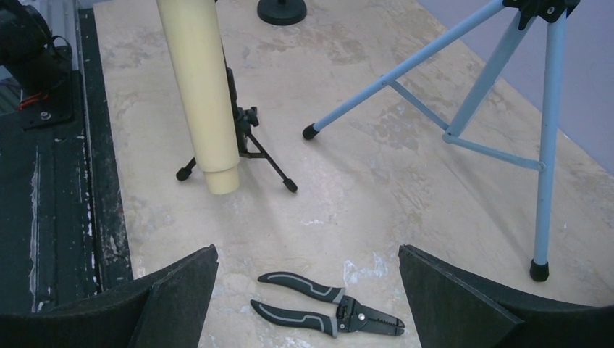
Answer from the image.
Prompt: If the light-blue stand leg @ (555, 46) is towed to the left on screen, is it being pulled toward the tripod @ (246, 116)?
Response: yes

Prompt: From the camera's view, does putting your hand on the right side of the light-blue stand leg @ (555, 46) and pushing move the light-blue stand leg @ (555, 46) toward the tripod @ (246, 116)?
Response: yes

